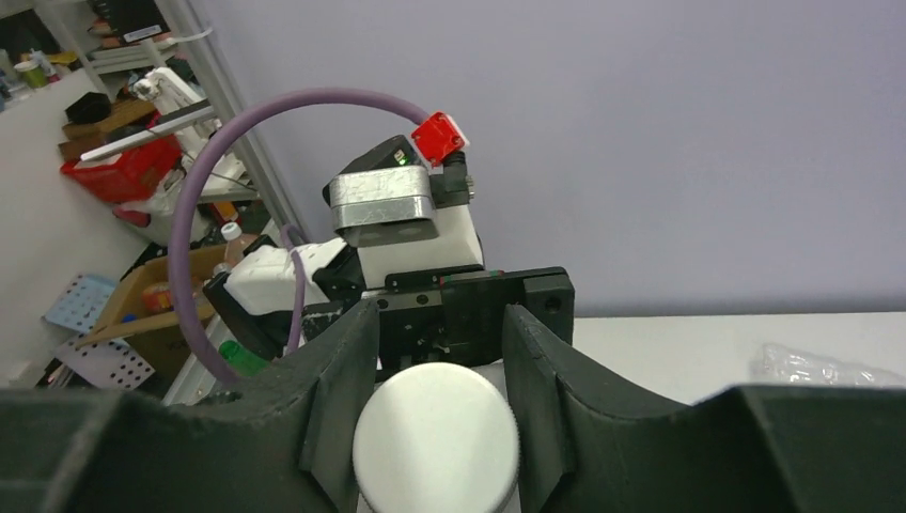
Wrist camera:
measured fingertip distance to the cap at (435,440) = 4.8 cm
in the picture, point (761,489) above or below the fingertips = below
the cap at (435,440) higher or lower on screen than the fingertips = lower
